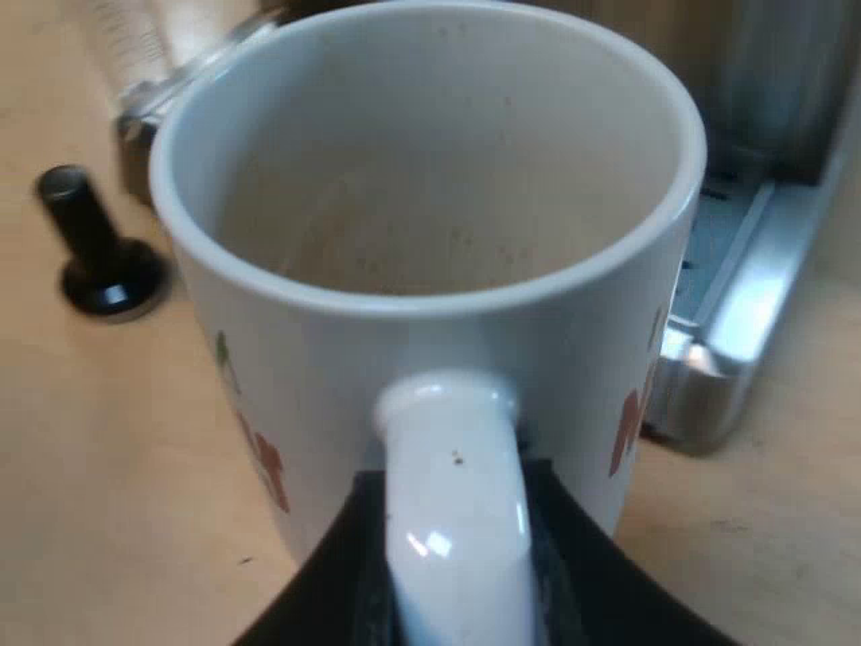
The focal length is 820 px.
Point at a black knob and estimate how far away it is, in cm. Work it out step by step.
Location: (115, 276)
Endpoints: (36, 189), (143, 312)
Span in the image = √((143 - 36)² + (312 - 189)²) = 163 px
True span ≈ 7.3 cm
Depth = focal length × true span / span in the image = 820 × 7.3 / 163 = 36.7 cm
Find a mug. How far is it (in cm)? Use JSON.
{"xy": [425, 202], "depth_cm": 17.5}
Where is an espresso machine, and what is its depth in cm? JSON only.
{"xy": [767, 67], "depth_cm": 34.8}
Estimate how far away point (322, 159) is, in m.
0.157
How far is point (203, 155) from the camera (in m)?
0.132
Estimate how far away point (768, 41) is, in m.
0.340
